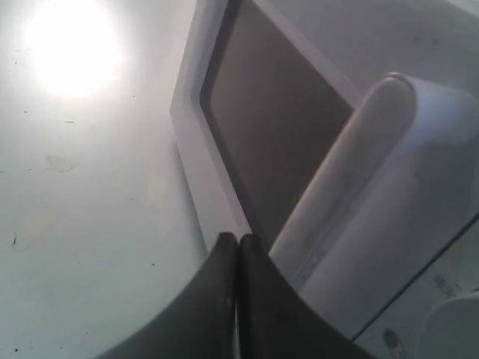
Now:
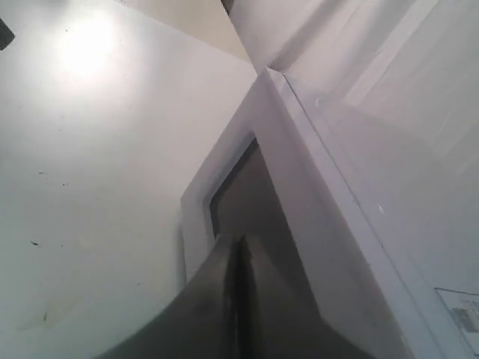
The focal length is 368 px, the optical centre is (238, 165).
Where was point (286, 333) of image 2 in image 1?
on the gripper
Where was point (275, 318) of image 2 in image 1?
on the gripper
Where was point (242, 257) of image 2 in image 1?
on the gripper
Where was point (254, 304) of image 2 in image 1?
on the gripper
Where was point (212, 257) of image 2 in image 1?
on the gripper
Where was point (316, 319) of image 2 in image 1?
on the gripper
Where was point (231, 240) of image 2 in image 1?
on the gripper
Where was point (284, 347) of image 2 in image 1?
on the gripper
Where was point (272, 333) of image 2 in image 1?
on the gripper
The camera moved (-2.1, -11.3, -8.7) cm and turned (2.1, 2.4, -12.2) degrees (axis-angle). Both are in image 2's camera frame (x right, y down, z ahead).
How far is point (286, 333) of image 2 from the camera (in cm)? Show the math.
Match in image 1: it moves with the camera, so can't triangulate
Estimated depth ≈ 6.6 cm
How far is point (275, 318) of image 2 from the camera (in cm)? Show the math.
Match in image 1: it moves with the camera, so can't triangulate
Estimated depth ≈ 7.2 cm
